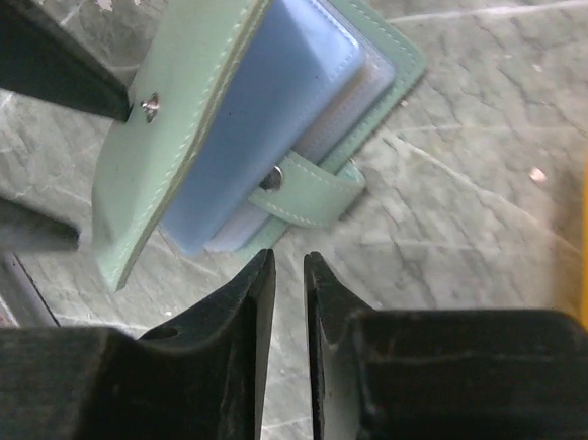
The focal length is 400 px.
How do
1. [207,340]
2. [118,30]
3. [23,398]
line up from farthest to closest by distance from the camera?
[118,30] > [207,340] > [23,398]

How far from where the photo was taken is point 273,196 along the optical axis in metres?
0.130

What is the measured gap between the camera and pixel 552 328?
1.31 inches

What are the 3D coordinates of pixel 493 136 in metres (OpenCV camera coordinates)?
(0.063, -0.027, 0.124)

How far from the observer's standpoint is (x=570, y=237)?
126mm

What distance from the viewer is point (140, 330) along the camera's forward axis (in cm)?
21.0

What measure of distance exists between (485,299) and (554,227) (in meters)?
0.035

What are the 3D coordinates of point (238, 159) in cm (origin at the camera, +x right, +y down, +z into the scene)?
(-1.8, -2.0, 12.8)

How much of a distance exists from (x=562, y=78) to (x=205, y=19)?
0.333 feet

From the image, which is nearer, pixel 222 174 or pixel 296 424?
pixel 222 174

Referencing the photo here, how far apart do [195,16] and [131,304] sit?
6.20 inches

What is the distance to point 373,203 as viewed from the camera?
14.4 centimetres

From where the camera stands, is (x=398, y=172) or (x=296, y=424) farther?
(x=296, y=424)

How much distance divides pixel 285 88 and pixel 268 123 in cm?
1.2

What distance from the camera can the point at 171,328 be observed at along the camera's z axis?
0.080m

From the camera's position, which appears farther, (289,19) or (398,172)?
(398,172)

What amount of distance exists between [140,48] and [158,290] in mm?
110

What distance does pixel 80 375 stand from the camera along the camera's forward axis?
0.106 ft

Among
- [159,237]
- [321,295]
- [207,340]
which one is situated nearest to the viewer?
[207,340]

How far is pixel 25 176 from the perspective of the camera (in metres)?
0.203

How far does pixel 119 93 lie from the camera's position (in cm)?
12.0

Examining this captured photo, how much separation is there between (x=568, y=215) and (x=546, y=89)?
0.041 m

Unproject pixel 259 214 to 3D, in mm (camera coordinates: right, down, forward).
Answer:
(-13, -2, 151)
